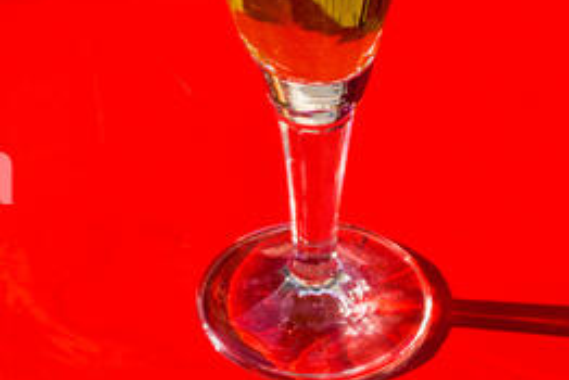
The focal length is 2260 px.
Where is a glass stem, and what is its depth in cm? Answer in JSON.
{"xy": [315, 163], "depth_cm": 60.0}
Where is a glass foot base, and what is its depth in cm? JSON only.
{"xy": [318, 315], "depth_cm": 60.7}
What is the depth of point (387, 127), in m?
0.675
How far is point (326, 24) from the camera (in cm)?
57.8
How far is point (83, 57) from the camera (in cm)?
70.3
